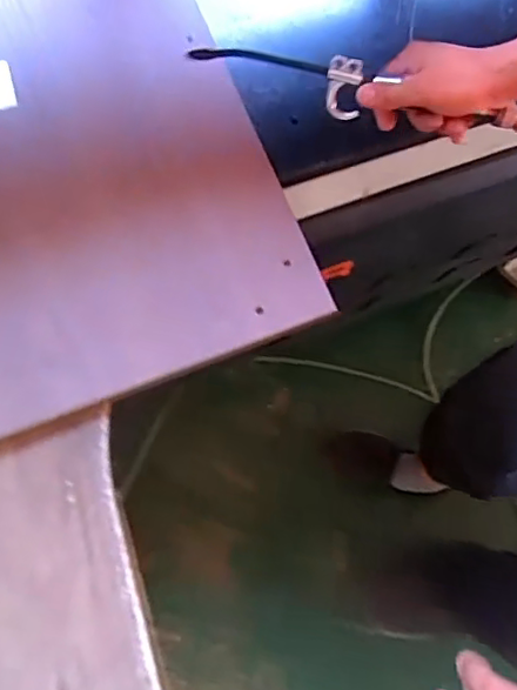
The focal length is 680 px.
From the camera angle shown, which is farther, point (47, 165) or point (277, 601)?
point (277, 601)

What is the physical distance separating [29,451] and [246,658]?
87.1 centimetres

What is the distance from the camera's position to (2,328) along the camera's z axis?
598 mm

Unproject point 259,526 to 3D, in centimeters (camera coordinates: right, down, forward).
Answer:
(0.1, 30.7, 139.9)

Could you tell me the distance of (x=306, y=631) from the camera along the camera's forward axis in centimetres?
136.7

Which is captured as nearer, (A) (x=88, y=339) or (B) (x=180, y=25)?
(A) (x=88, y=339)

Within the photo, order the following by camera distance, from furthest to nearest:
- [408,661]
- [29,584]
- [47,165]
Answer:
[408,661]
[47,165]
[29,584]

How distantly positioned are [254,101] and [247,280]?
21.3 cm

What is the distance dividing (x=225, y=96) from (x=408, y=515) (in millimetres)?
967

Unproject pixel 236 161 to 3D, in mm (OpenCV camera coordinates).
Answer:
(-23, -189, 675)

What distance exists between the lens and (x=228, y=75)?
0.70m

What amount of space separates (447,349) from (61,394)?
1143 millimetres

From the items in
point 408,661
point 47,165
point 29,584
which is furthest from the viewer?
point 408,661

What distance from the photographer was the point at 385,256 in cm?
101.1

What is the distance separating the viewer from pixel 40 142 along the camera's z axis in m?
0.66

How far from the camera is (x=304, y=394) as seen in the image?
1463 millimetres

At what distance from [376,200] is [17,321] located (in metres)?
0.46

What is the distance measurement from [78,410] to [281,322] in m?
0.18

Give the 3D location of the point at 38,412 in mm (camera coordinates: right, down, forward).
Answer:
(-176, 45, 582)

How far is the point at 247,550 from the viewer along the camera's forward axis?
1386 mm

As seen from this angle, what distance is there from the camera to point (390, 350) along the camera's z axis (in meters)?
1.56

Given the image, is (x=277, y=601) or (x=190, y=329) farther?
(x=277, y=601)

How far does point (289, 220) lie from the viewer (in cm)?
65.3
